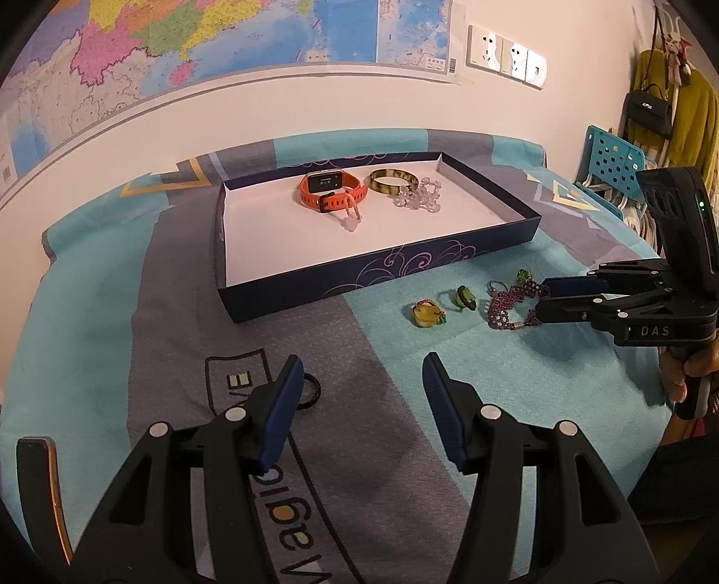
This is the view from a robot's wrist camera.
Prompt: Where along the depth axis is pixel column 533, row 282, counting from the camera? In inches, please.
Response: 8.0 in

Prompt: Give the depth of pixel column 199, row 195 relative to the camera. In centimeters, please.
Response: 32.8 cm

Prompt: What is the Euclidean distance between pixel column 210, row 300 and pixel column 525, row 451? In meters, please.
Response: 0.206 m

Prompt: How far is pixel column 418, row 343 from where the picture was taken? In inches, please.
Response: 6.6 in

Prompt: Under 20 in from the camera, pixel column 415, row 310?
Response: Yep

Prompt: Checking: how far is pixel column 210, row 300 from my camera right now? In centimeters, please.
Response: 18.3 cm

